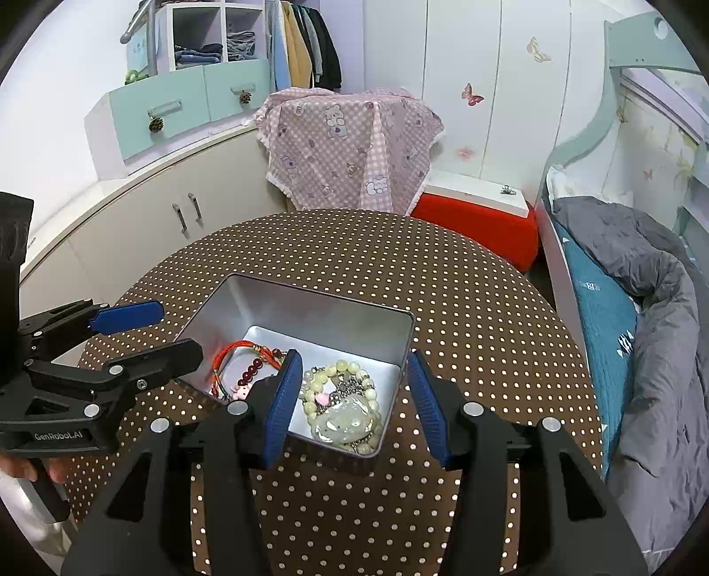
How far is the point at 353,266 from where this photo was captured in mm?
307

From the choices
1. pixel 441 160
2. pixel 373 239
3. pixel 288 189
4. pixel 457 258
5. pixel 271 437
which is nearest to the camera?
pixel 271 437

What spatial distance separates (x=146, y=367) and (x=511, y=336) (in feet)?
0.924

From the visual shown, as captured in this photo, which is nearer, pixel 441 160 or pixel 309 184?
pixel 309 184

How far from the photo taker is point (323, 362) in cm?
21.7

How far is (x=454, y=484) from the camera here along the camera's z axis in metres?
0.141

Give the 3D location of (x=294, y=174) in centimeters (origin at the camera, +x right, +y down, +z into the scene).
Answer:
(-24.1, -47.0, 103.7)

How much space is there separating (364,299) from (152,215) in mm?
721

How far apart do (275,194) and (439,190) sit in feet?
2.611

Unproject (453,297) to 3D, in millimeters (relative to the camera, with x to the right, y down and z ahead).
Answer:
(102, 9, 269)

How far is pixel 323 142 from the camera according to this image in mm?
902

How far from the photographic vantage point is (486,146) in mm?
1254

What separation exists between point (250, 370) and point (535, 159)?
1.660 m

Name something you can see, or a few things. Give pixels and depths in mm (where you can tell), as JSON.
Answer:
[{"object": "red beads", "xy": [251, 371], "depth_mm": 208}, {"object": "tin", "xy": [310, 310], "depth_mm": 198}, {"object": "cream bead strand", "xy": [341, 365]}, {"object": "thin red cord", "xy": [225, 352]}]

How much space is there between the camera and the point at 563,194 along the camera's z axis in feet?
3.351

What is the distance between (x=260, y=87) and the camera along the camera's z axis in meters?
0.882

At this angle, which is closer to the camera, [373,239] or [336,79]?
[373,239]

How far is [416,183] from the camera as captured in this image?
1.226 metres
